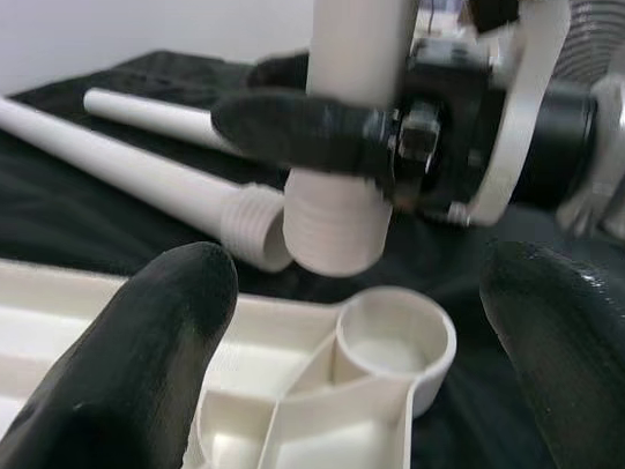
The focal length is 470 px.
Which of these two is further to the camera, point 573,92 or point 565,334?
point 573,92

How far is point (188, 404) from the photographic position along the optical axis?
0.238 ft

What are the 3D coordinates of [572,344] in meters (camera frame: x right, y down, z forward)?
(0.038, 0.016, 0.068)

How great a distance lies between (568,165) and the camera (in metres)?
0.145

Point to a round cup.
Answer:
(393,340)

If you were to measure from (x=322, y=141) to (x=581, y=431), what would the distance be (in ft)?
0.307

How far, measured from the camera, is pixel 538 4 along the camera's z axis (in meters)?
0.114

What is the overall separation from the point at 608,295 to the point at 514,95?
7.8cm

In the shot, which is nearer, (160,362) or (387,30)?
(160,362)

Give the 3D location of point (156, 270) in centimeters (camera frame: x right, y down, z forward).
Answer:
(-2.7, 0.6, 8.0)

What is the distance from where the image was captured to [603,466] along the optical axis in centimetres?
6.2

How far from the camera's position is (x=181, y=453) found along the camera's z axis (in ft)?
0.237

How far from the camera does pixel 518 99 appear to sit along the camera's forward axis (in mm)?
128

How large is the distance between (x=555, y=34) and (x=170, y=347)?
4.65 inches

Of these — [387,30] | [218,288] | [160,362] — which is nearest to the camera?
[160,362]

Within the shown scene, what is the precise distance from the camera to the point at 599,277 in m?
0.071

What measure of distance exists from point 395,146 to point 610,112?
66 millimetres

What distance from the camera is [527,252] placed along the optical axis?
87 millimetres
